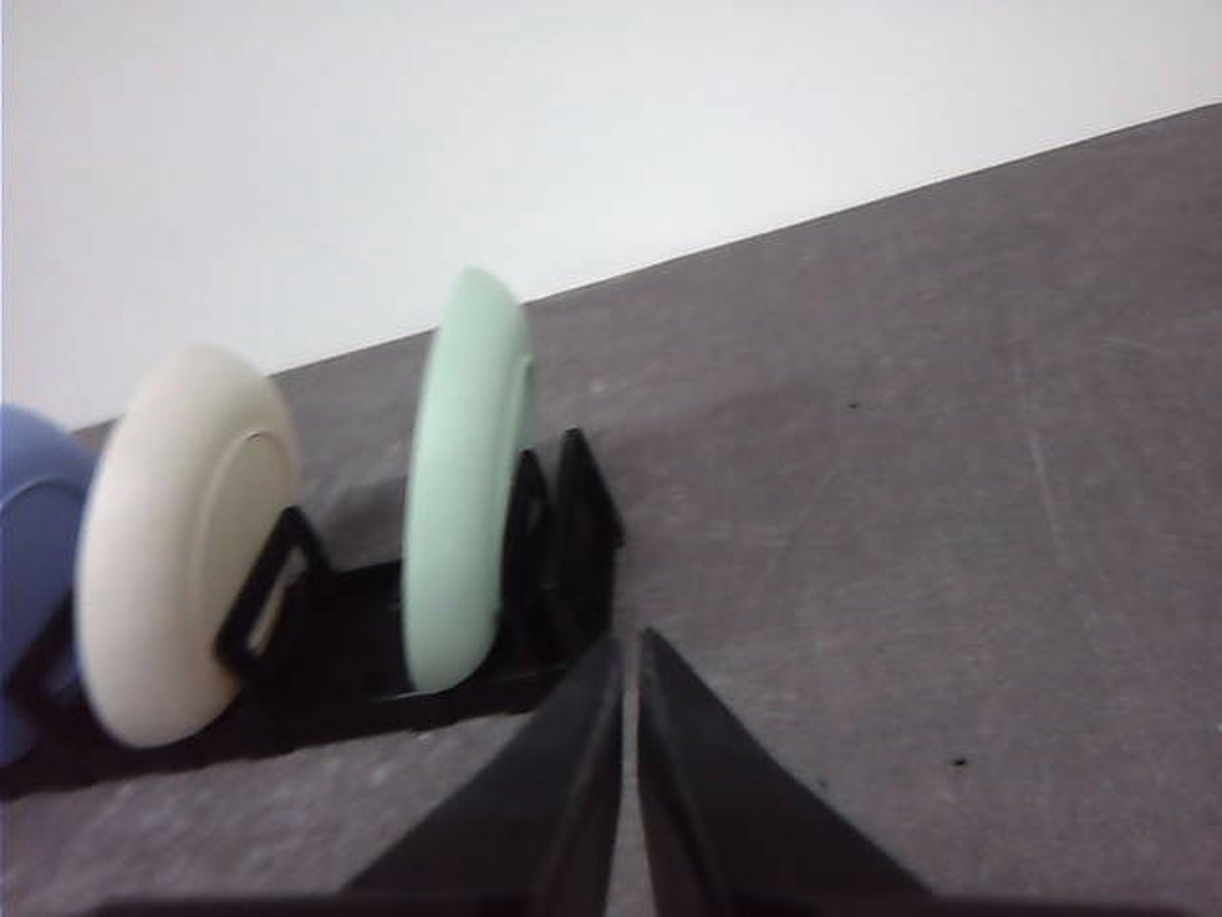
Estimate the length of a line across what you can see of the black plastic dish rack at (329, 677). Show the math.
Actual size: about 11.7 cm
Edges: (275, 528), (333, 739)
Size in pixels = sqrt((333 - 275)^2 + (739 - 528)^2) = 219 px
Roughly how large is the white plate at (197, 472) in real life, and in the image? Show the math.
Actual size: about 17.9 cm
Edges: (118, 738), (235, 359)
Size in pixels = sqrt((235 - 118)^2 + (738 - 359)^2) = 397 px
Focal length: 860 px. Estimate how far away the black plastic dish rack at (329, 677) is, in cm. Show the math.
Depth = focal length * actual size / size in pixels = 860 * 11.7 / 219 = 45.9 cm
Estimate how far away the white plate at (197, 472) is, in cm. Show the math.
Depth = focal length * actual size / size in pixels = 860 * 17.9 / 397 = 38.8 cm
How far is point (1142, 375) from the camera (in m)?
0.464
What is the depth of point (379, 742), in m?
0.428
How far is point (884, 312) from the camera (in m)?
0.593
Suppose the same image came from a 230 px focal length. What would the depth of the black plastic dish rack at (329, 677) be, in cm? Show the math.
Depth = focal length * actual size / size in pixels = 230 * 11.7 / 219 = 12.3 cm
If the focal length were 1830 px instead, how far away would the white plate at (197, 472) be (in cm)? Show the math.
Depth = focal length * actual size / size in pixels = 1830 * 17.9 / 397 = 82.5 cm
